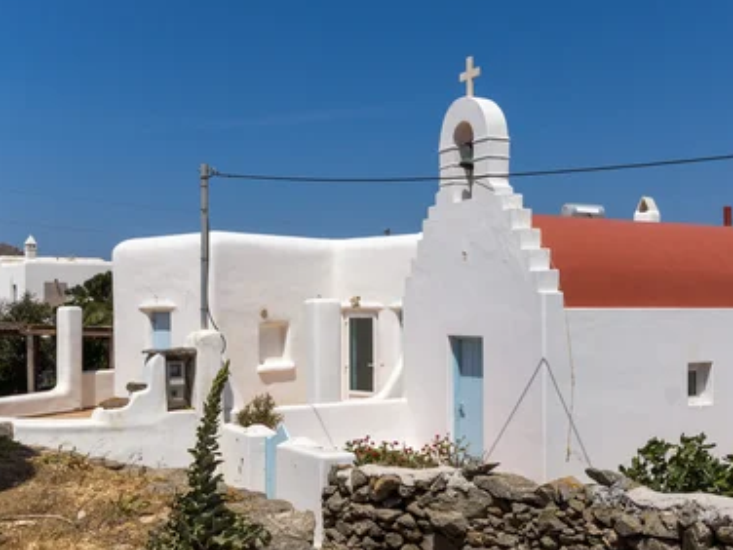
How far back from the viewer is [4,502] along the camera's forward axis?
1023 cm

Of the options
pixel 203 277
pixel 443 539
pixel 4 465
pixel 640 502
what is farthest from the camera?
pixel 203 277

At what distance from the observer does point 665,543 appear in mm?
8156

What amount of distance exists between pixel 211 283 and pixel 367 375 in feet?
11.4

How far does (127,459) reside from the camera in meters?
14.2

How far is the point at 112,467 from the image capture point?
12.8 meters

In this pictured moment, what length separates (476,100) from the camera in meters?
13.6

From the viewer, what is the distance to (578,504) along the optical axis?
8920 mm

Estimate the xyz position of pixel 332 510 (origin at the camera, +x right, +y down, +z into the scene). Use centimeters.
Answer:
(-38, 263, 1071)

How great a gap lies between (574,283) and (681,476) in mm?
3798

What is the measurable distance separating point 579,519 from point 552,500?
0.38 meters

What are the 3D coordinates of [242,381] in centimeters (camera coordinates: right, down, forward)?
(-233, 200, 1808)

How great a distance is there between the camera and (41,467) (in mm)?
12179

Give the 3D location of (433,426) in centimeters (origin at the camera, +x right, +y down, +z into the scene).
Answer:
(101, 227, 1427)

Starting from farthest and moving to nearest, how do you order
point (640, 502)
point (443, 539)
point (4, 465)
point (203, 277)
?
point (203, 277) > point (4, 465) > point (443, 539) > point (640, 502)

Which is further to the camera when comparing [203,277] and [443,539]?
[203,277]

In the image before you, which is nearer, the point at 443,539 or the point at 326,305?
the point at 443,539

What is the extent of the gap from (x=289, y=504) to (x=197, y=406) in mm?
4696

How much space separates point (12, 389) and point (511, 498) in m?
15.9

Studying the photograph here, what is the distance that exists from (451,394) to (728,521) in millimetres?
6456

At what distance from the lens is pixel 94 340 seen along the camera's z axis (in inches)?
933

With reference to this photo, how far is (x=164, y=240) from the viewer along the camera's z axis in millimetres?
19055

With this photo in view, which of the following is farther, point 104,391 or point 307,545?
point 104,391
